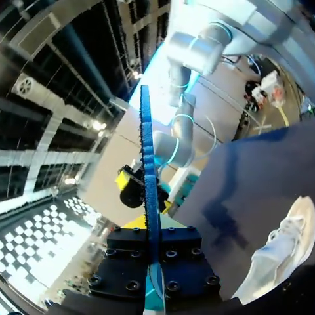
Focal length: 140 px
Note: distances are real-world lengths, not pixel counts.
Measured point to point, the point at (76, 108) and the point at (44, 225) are 537 cm apart.
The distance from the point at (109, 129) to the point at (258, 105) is 661 cm.
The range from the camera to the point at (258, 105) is 183 cm.
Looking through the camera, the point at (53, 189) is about 526 cm away.
